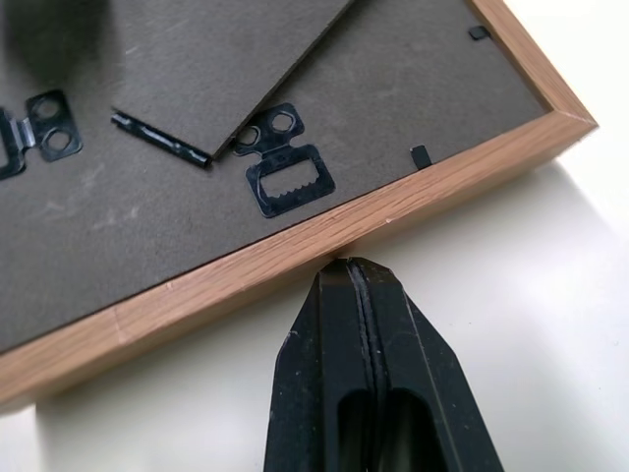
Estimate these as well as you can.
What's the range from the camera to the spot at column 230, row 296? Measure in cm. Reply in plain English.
It's 8.5 centimeters away.
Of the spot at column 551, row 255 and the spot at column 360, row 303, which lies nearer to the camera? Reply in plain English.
Should be the spot at column 360, row 303.
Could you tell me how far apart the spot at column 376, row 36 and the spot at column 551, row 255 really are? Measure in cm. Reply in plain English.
My estimate is 7.9 centimeters.
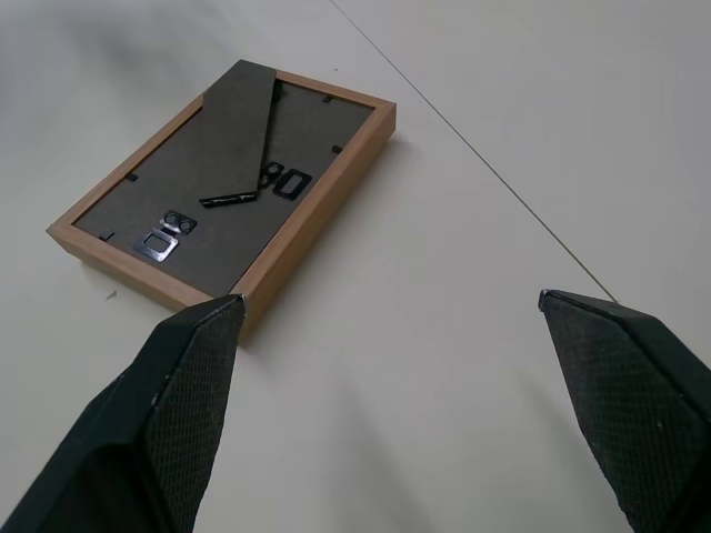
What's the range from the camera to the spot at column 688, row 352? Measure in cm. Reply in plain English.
It's 6.6 centimeters away.
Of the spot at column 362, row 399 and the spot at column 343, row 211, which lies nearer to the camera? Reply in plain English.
Should be the spot at column 362, row 399.
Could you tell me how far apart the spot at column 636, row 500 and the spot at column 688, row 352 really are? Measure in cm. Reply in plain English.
My estimate is 2.5 centimeters.
